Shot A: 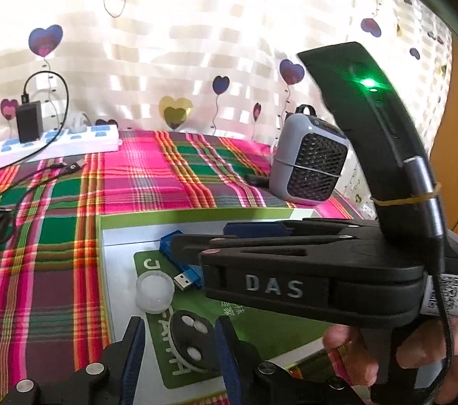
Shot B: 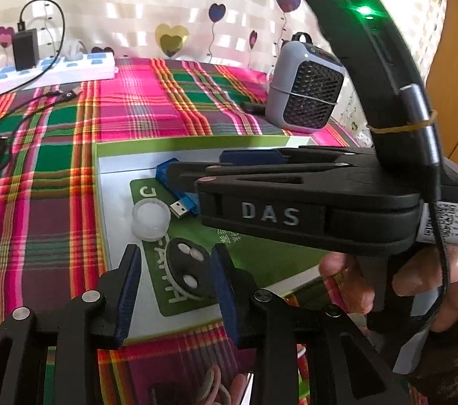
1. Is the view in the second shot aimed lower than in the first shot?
yes
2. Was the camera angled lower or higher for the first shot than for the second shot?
higher
